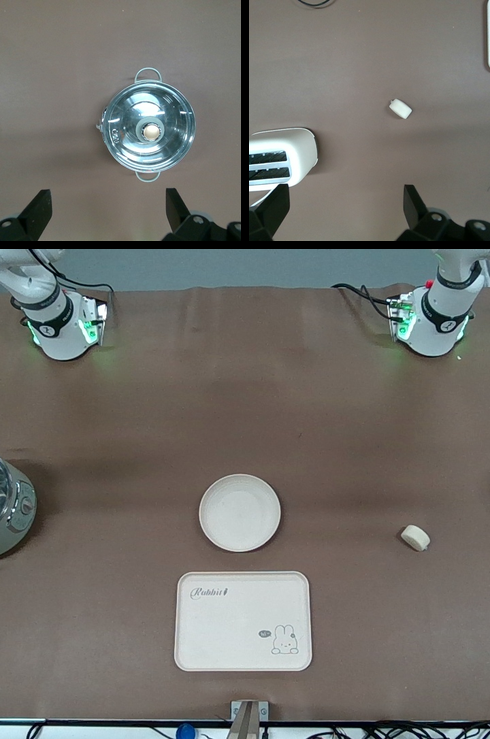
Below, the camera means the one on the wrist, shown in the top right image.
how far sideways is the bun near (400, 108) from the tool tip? 5.2 in right
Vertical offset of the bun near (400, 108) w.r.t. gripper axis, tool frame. 2.7 in up
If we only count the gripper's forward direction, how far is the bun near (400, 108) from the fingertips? approximately 15.9 in
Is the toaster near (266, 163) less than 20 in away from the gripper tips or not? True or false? true
